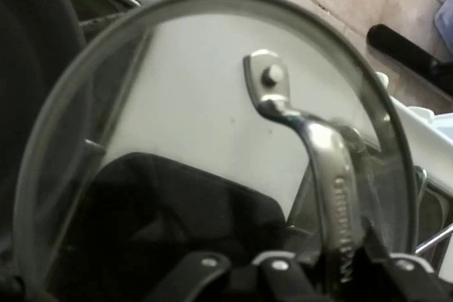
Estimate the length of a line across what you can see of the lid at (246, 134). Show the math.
True size ≈ 14.3 cm
Endpoints: (17, 195), (388, 97)
Size in pixels = √((388 - 17)² + (195 - 97)²) = 384 px
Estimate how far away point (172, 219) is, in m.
0.344
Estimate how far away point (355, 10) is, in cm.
153.8
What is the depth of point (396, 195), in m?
0.204
